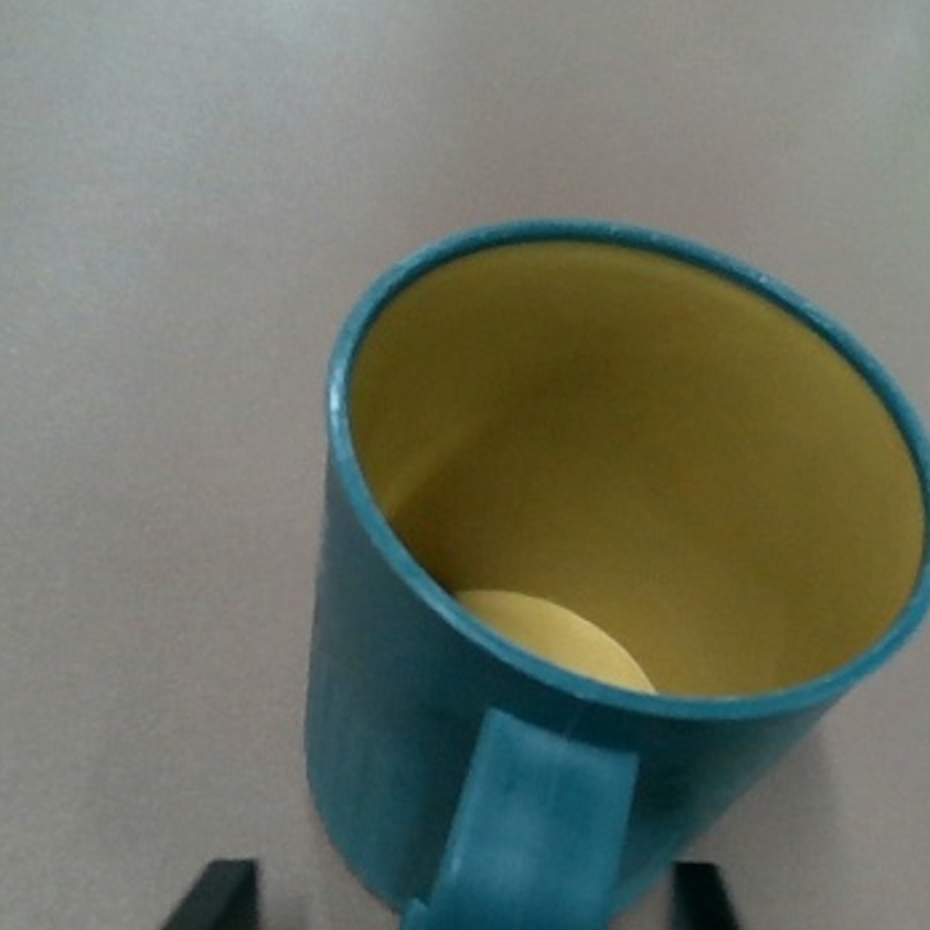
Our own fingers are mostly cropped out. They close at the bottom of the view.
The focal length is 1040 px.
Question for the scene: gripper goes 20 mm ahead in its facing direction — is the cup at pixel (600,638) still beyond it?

Yes

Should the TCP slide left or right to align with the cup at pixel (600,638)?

With respect to the fingers, the cup at pixel (600,638) is located on the right.

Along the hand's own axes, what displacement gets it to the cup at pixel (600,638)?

The fingertips will meet the cup at pixel (600,638) after a gripper-frame move of 25 mm right, 33 mm up and 51 mm forward.

